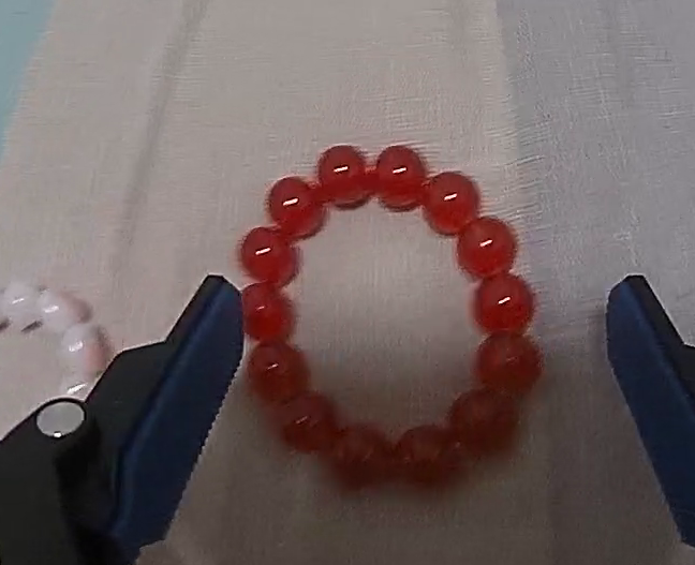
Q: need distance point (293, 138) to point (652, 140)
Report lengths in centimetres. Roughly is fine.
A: Roughly 9 cm.
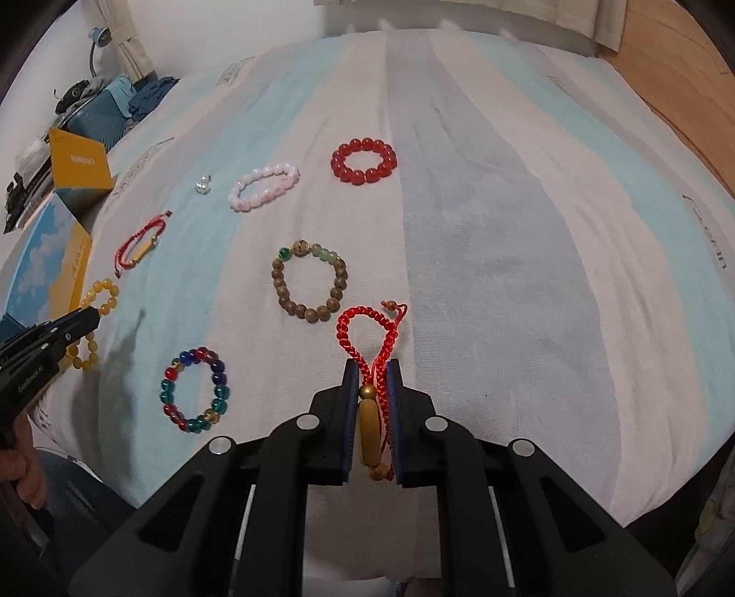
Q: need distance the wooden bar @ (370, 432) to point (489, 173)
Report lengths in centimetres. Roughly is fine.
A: Roughly 25 cm.
